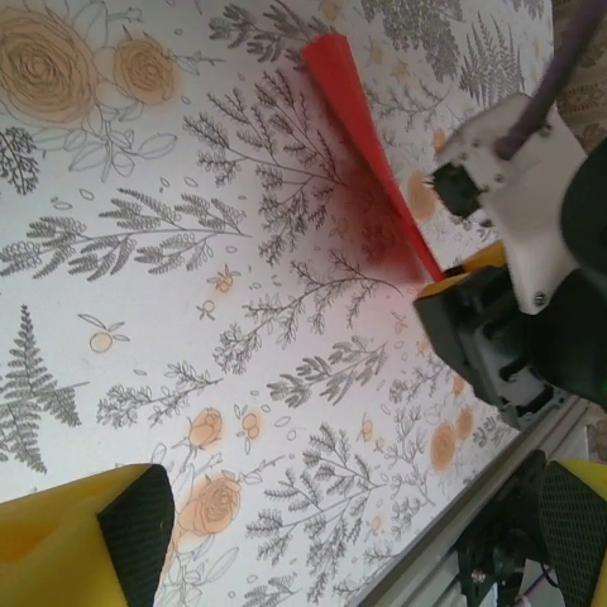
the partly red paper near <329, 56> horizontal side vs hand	left
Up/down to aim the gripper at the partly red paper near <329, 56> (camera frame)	up
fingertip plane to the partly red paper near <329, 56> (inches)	9.7
